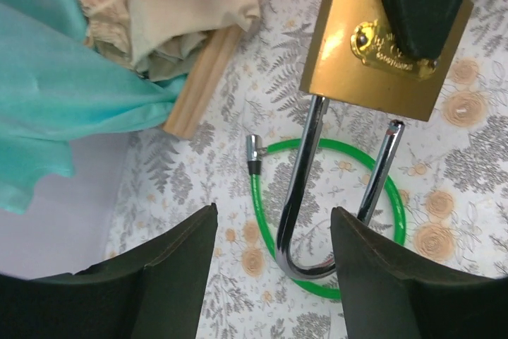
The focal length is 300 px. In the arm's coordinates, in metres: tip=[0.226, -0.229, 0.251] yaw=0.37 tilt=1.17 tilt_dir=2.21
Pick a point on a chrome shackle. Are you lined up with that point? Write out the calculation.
Chrome shackle: at (298, 183)
Where the gripper would land if lowered straight down: (384, 227)
Gap right in the picture ≈ 0.019 m (as if seen from straight overhead; perspective puts the point's pixel left of the landing spot)
Gap up in the picture ≈ 0.011 m
Picture right, in the arm's axes = (cos(yaw), sin(yaw)) = (cos(0.37), sin(0.37)) = (0.932, 0.362)
Picture up, in the arm's axes = (-sin(yaw), cos(yaw)) = (-0.362, 0.932)
Move = gap right × picture right + gap up × picture up = 0.019 × (0.932, 0.362) + 0.011 × (-0.362, 0.932) = (0.014, 0.017) m
New position = tip + move = (0.226, -0.229) + (0.014, 0.017) = (0.240, -0.212) m
Distance to move = √(0.014² + 0.017²) = 0.022 m
Lined up (within 0.02 m)? 0.022 ≥ 0.02, so no
